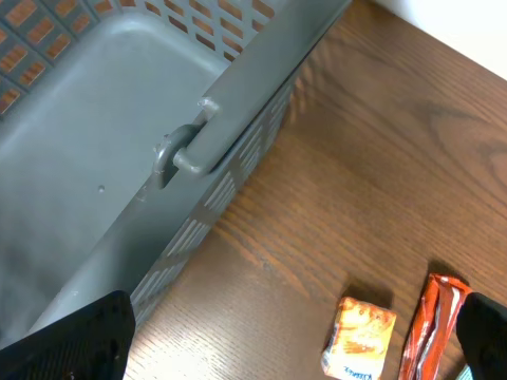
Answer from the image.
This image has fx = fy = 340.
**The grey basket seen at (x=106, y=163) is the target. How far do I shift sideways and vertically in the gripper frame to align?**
Go 17.9 cm left and 4.8 cm down.

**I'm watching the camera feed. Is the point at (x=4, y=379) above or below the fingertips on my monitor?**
In the image, the point at (x=4, y=379) is below the fingertips.

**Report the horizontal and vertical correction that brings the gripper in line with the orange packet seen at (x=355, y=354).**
Correction is 5.9 cm right and 20.7 cm down.

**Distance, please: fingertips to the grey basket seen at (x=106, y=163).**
Something like 29.9 cm.

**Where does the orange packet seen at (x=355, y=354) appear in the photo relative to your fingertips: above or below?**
The orange packet seen at (x=355, y=354) appears below the fingertips in the photo.

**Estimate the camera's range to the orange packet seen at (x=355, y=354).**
32.1 cm.

